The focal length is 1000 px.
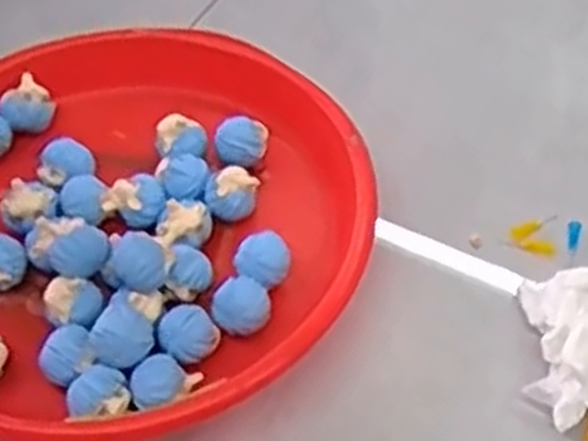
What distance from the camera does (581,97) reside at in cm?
58.9

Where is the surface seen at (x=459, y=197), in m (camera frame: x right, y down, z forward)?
(0.092, -0.012, 0.544)

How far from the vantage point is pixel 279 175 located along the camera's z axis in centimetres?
55.6

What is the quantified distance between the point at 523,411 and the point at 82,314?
21.2 cm

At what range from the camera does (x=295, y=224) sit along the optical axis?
21.20 inches

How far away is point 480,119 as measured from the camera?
57.8 cm

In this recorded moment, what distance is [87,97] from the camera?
22.53 inches

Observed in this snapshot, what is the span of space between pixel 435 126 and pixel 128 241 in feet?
0.639

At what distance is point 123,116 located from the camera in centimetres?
56.9

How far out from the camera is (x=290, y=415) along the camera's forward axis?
0.470 metres

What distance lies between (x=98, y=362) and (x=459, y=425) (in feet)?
0.551

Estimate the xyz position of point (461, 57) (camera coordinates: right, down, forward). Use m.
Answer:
(0.105, -0.101, 0.614)

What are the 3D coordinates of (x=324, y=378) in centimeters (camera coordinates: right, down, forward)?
(1.6, 7.6, 48.0)

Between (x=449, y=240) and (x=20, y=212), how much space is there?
219 millimetres

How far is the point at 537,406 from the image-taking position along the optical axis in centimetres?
45.8

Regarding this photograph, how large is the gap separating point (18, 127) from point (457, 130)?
0.244 meters

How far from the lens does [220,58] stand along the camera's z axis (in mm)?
566

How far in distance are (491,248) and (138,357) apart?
0.632 ft
